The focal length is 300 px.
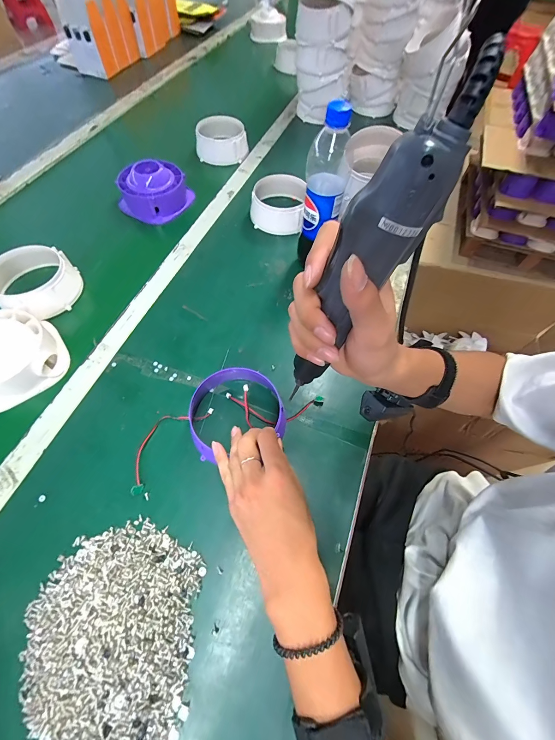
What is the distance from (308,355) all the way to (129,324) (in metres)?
0.36

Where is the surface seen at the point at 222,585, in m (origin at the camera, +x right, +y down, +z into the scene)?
(-0.060, 0.235, 0.324)

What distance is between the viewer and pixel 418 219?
151mm

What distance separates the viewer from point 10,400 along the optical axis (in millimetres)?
413

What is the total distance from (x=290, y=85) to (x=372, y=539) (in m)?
1.45

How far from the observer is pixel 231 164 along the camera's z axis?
2.412 ft

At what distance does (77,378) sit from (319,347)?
1.264 feet

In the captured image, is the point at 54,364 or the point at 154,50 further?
the point at 154,50

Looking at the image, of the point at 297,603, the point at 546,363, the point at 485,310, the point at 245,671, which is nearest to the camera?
the point at 297,603

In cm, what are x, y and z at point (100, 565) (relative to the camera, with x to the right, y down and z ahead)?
(-19.1, 21.1, 32.0)

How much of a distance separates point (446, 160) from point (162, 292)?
47.3 cm

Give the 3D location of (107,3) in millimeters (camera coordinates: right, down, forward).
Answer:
(-467, -1008, 812)

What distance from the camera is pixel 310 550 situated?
264mm

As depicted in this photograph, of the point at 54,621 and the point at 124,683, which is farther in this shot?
the point at 54,621

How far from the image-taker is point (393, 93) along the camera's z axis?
2.827 feet

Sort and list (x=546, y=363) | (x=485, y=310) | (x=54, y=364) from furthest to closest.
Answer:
(x=485, y=310), (x=54, y=364), (x=546, y=363)

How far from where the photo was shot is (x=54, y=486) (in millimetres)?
365

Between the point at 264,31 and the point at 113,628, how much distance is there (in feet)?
6.37

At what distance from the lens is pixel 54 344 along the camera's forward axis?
17.52 inches

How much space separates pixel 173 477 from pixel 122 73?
4.136 ft

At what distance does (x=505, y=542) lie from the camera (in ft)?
1.00

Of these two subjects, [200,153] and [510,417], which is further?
[200,153]

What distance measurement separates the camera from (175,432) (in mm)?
398
